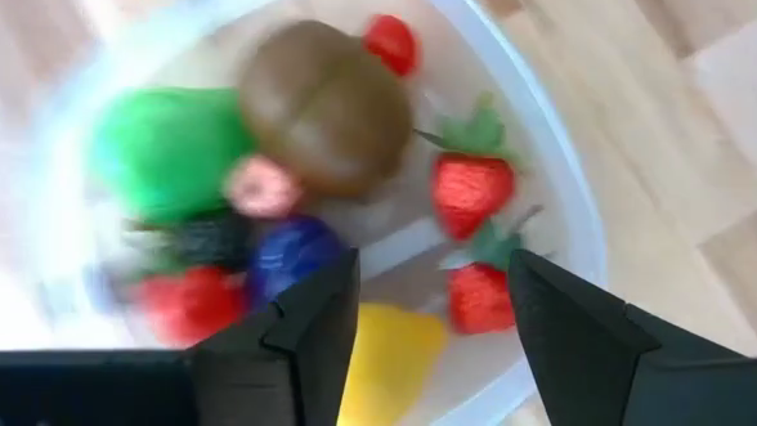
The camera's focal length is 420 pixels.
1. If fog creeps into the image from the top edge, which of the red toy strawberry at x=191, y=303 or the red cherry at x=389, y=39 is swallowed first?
The red cherry
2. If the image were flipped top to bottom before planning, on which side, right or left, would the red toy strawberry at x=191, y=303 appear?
Left
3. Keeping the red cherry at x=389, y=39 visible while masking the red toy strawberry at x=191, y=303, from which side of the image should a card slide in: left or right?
Left
